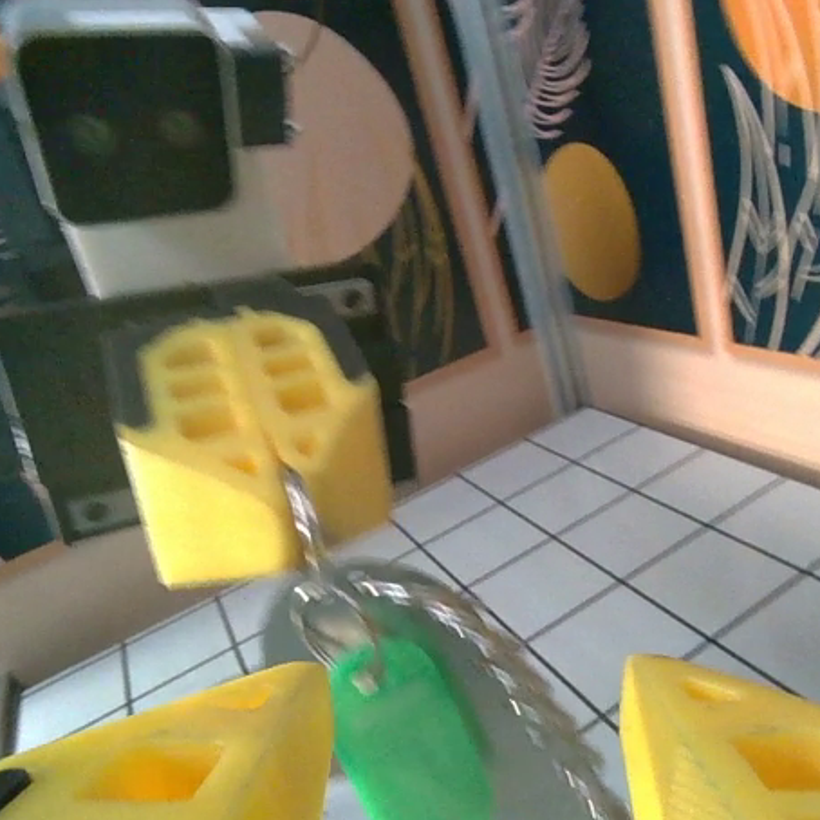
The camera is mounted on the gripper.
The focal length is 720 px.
Tell me the gap between the fingertips and the dangling key at (409, 734). Tell me briefly. -> About 3.2cm.
